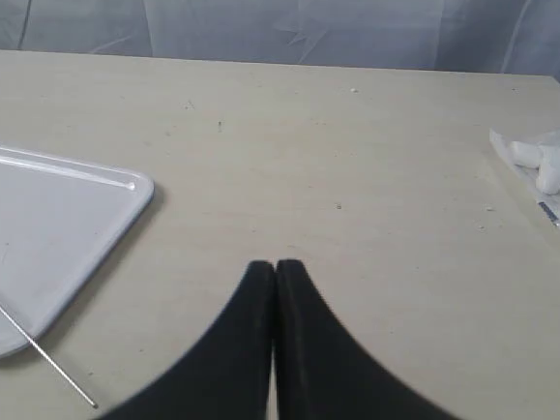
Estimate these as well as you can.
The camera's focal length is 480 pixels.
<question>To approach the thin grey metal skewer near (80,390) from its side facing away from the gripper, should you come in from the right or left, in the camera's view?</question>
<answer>left</answer>
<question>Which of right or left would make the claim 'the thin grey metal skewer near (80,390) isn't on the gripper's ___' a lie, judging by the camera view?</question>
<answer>left</answer>
